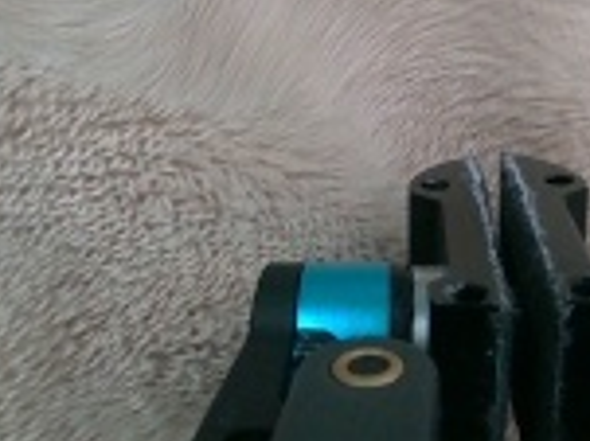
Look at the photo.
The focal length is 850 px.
In the real scene, point (154, 220) and the towel located at (162, 122) are separated by 16 mm, point to point.
The camera is separated from the towel located at (162, 122) by 137 mm.
The image puts point (314, 306) at a depth of 85 mm.
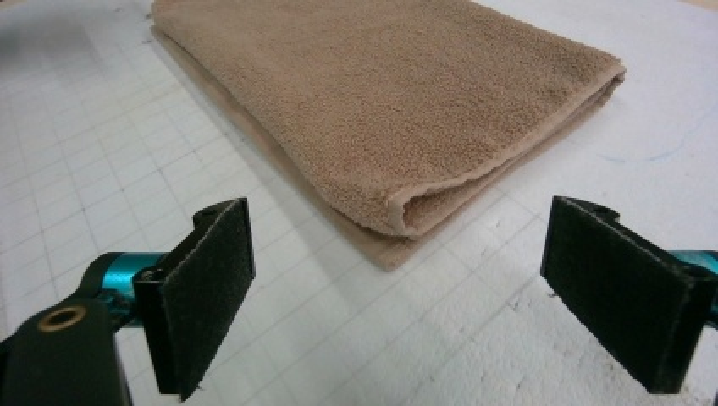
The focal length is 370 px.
In the real scene, point (359, 373) and the towel located at (407, 217) are separated by 71 mm, point to point.
The camera is separated from point (546, 254) by 100 mm.
The image puts the towel located at (407, 217) at a depth of 173 mm.
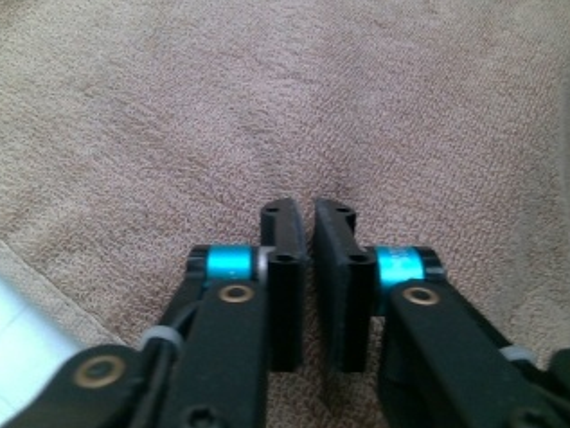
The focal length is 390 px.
In the real scene, point (160, 258) and the towel located at (155, 107) are separated by 60 mm, point to point.
The camera is separated from the towel located at (155, 107) by 131 mm.
The image puts point (396, 371) at a depth of 73 mm.
